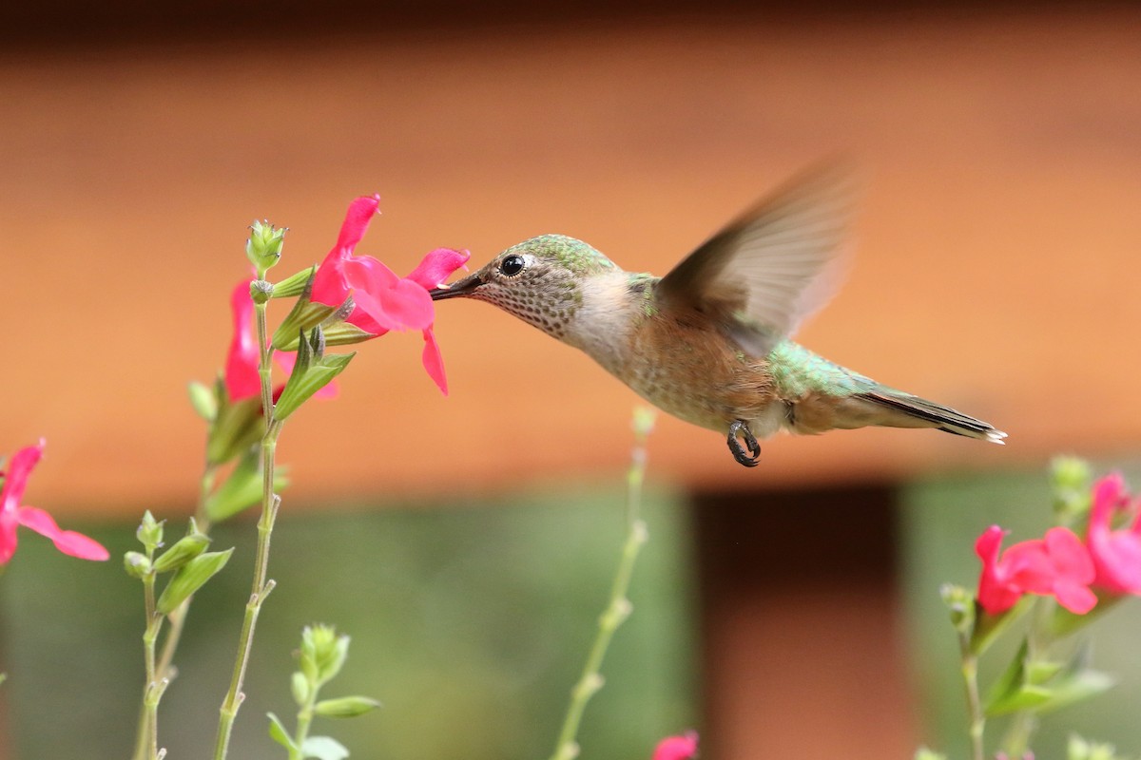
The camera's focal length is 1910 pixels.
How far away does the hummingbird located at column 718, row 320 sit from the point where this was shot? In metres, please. approximately 0.287 m
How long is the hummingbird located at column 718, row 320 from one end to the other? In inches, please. approximately 3.5 in
